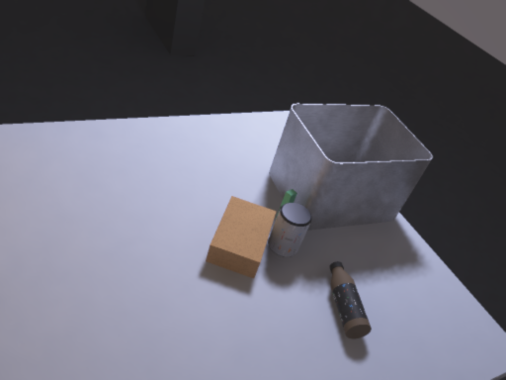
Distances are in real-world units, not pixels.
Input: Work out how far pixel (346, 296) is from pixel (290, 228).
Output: 18.4 centimeters
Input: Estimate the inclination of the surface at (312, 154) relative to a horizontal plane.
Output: 90 degrees
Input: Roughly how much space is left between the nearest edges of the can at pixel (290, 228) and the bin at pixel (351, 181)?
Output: 5.2 centimeters
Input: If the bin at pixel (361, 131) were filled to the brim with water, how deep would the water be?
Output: 21.2 centimeters
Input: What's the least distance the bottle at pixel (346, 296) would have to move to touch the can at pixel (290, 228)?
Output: 8.0 centimeters
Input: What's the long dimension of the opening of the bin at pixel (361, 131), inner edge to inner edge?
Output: 30.7 centimeters
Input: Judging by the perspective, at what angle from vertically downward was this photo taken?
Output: 51 degrees
